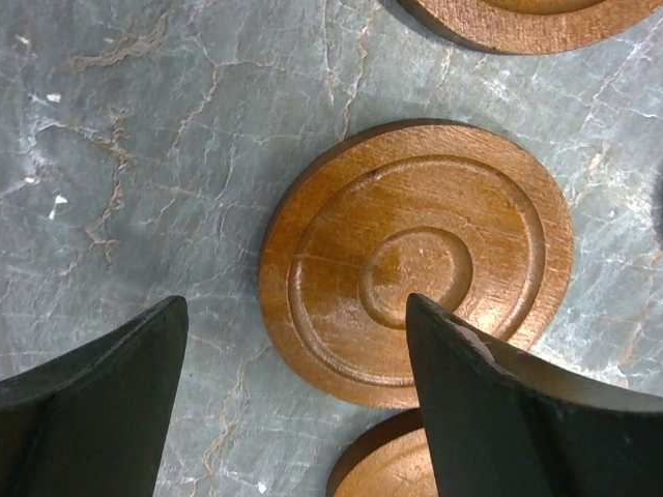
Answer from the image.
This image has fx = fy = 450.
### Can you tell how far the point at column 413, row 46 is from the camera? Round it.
13 cm.

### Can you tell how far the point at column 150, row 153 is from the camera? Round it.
13 cm.

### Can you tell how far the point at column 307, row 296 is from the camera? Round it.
15 cm.

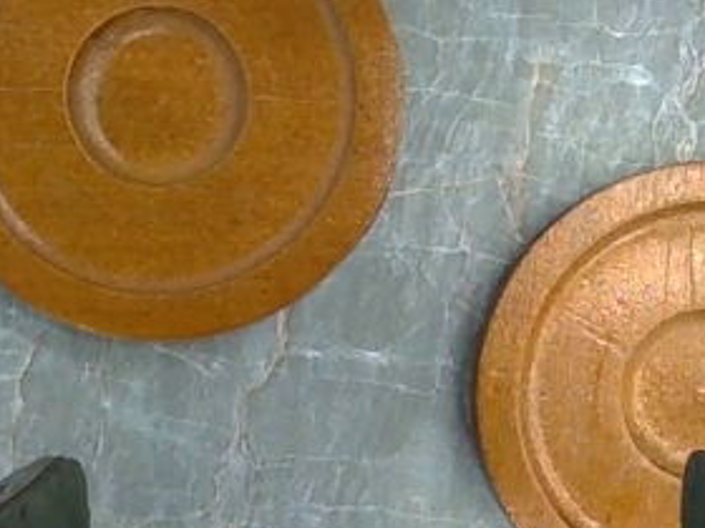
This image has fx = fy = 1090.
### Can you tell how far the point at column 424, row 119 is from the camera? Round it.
26 cm.

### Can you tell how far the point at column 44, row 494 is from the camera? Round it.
13 cm.

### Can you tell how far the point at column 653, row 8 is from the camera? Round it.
26 cm.

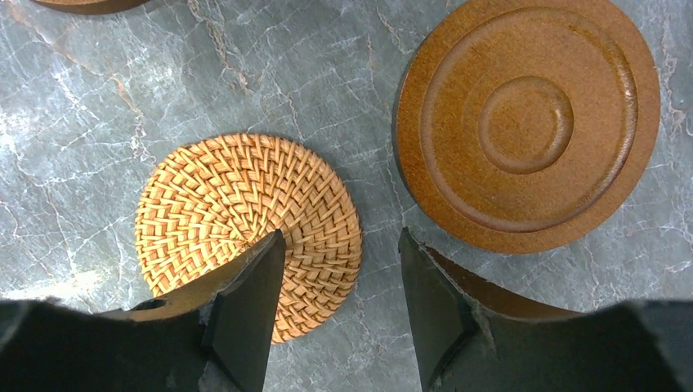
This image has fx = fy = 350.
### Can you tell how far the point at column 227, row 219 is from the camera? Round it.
15 cm.

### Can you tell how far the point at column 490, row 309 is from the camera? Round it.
7 cm.

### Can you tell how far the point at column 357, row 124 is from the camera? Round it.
15 cm.

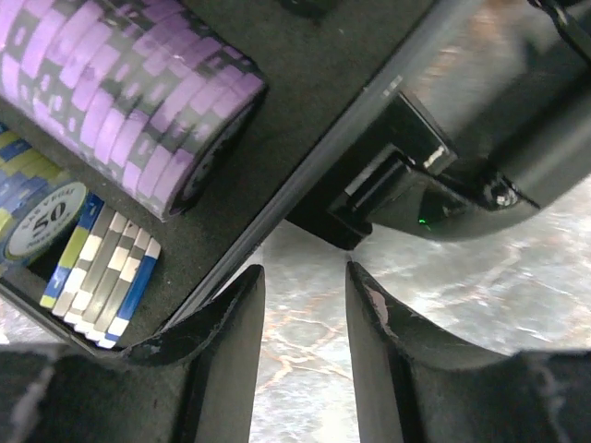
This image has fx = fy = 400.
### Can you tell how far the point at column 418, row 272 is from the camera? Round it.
14 cm.

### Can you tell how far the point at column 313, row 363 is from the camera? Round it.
18 cm.

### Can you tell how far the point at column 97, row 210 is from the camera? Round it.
12 cm.

